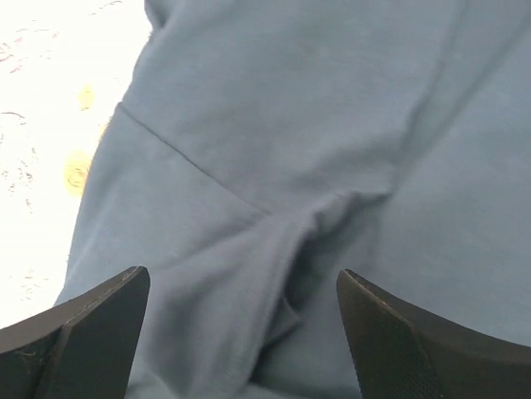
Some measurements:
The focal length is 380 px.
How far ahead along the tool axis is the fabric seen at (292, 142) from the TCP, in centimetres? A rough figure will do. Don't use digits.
Nine centimetres.
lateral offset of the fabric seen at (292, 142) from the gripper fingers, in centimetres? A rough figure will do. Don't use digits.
Right three centimetres.
